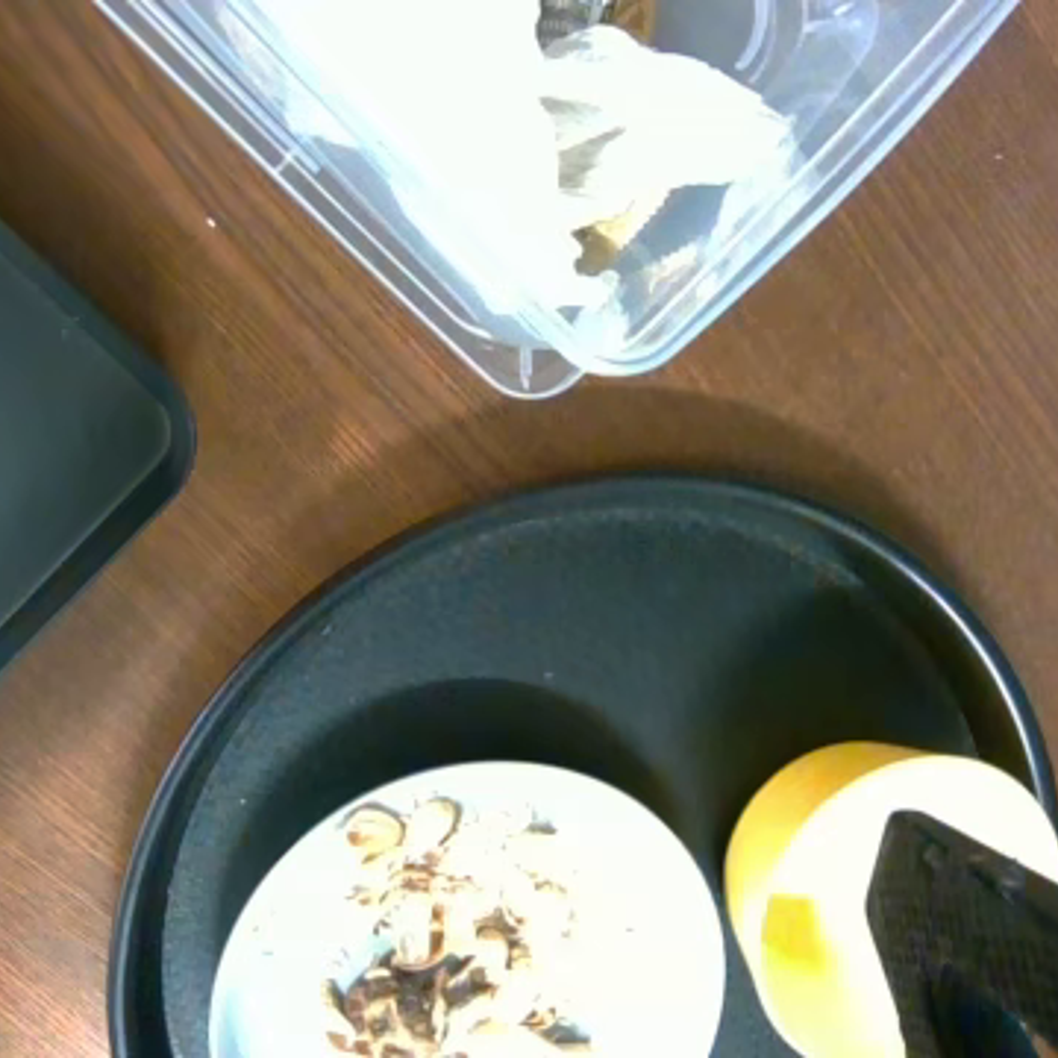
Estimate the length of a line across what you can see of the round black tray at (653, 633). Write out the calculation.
Physical size ~ 30.7 cm
Edges: (139, 838), (963, 607)
Size in pixels = sqrt((963 - 139)**2 + (838 - 607)**2) = 856 px
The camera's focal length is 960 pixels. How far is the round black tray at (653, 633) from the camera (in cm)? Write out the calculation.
Distance from the camera = focal length * physical size / size in pixels = 960 * 30.7 / 856 = 34.4 cm
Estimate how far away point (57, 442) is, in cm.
30.3
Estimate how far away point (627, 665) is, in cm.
34.8
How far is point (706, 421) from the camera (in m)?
0.34
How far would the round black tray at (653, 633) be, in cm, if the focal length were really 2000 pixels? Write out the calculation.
Distance from the camera = focal length * physical size / size in pixels = 2000 * 30.7 / 856 = 71.7 cm
